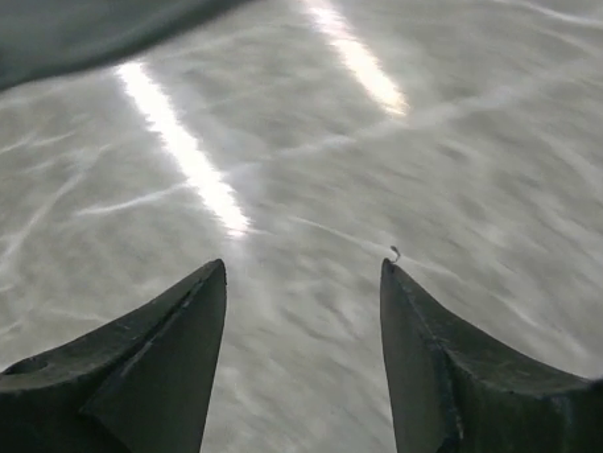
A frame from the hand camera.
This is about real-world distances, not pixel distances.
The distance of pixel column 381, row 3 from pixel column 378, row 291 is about 156 mm.
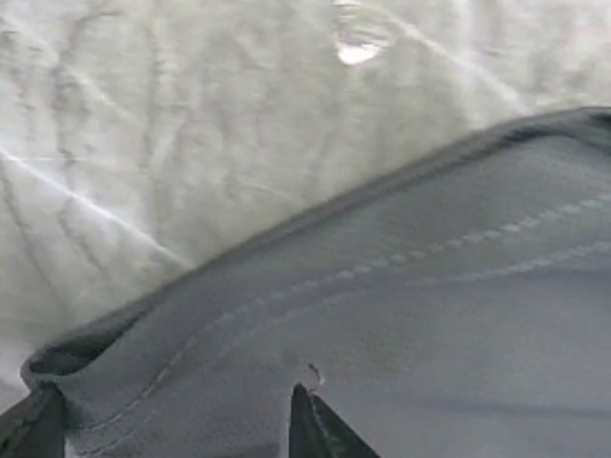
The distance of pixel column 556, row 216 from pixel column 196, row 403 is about 69 mm.
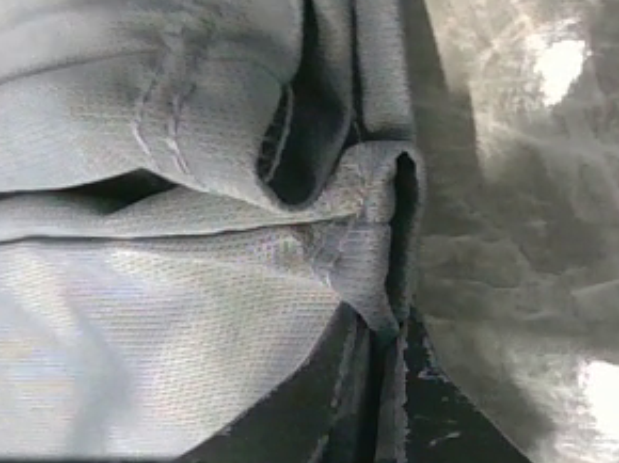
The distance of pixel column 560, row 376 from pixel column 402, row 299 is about 34 mm.
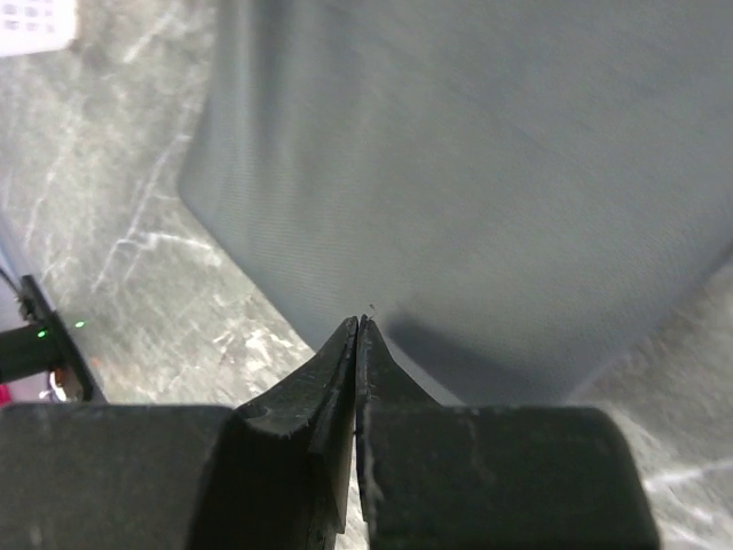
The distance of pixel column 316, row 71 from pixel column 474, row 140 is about 81 mm.
